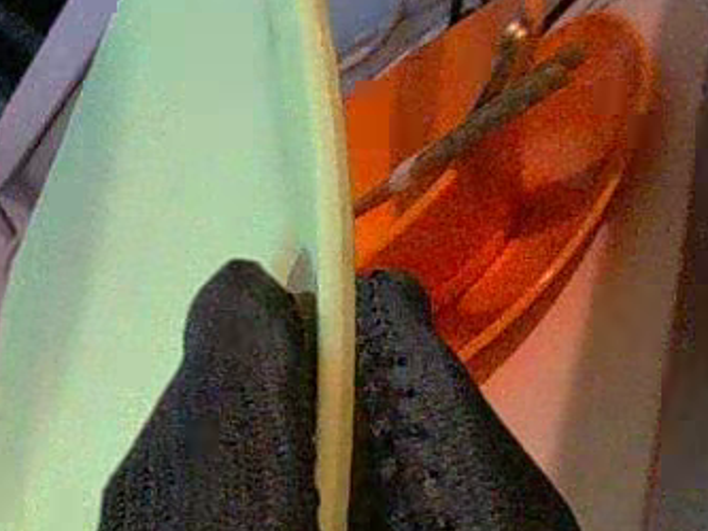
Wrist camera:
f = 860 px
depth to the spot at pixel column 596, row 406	9.8 inches
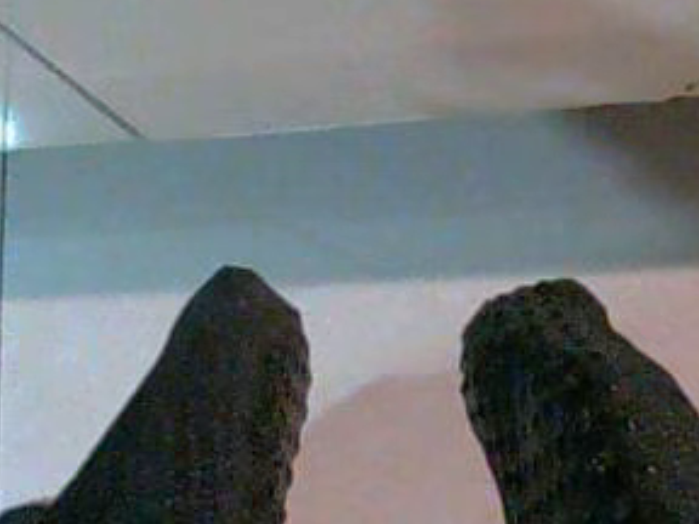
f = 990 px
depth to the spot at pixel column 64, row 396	27.5 inches
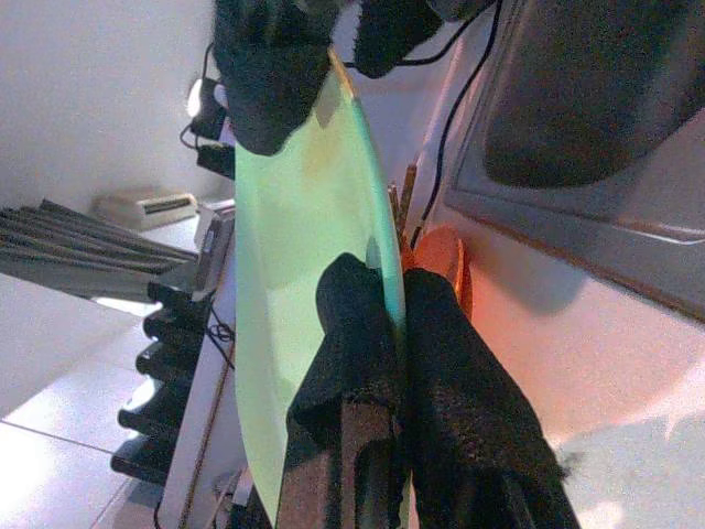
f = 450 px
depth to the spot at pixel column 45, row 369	38.3 inches
